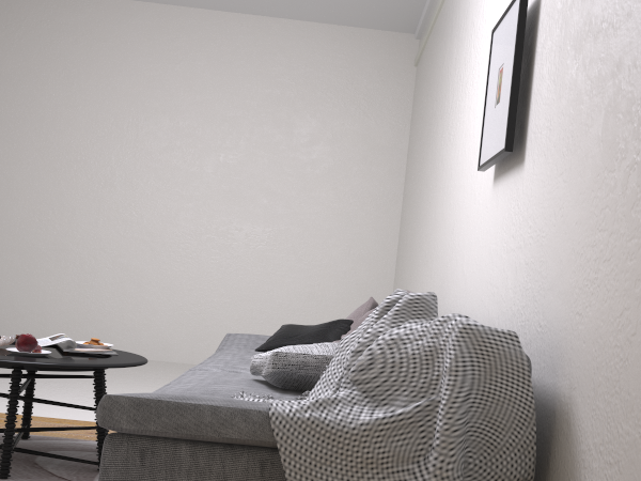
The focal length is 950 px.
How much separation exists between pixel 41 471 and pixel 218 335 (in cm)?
500

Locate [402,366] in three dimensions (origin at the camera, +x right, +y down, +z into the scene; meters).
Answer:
(0.21, 0.33, 2.44)

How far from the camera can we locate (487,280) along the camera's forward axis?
3683mm

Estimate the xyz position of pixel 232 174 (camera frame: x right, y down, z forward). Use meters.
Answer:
(-0.80, -0.59, 8.67)

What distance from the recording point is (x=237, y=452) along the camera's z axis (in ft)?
7.84

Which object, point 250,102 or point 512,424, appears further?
point 250,102

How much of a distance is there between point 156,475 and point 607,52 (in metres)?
1.54

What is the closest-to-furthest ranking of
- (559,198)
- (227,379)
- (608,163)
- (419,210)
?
(608,163) → (559,198) → (227,379) → (419,210)

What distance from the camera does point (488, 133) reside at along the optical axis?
3646 millimetres

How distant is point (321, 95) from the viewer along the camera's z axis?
871 centimetres

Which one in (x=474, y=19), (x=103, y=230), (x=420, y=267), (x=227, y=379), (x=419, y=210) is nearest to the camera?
(x=227, y=379)

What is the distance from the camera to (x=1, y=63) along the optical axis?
8.72 m

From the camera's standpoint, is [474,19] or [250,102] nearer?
[474,19]

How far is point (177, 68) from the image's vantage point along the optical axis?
8.72 m

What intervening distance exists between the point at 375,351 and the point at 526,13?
1.44 m

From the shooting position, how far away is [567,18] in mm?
2803

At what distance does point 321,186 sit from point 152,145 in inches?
61.6

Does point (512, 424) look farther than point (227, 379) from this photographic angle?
No

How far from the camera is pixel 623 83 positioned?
7.09 ft

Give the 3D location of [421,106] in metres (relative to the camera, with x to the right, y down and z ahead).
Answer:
(0.82, -1.09, 7.70)

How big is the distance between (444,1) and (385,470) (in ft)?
16.2

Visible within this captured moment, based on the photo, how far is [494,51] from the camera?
3.74 m

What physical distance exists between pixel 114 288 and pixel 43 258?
689 millimetres
